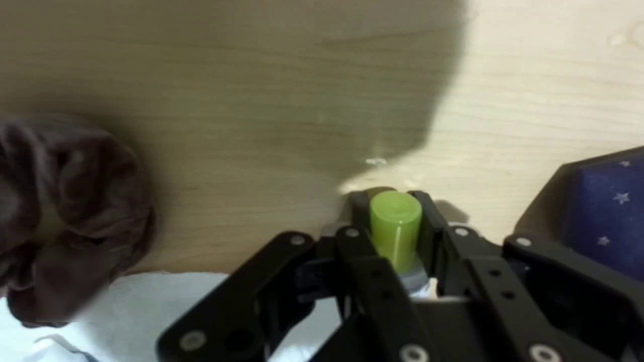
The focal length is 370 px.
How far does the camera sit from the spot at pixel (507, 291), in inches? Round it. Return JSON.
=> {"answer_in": 4}
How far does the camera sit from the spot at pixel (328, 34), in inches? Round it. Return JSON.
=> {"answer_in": 5}
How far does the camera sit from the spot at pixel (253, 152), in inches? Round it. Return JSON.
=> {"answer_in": 6}
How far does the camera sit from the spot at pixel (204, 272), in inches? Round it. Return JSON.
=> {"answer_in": 7}
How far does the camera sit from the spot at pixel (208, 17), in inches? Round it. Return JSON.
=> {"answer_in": 5}
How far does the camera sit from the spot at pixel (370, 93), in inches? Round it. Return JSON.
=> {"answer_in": 6}
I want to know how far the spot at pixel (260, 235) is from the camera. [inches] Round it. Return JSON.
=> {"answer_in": 7}
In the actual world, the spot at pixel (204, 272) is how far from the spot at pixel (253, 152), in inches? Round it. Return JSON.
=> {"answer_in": 3}
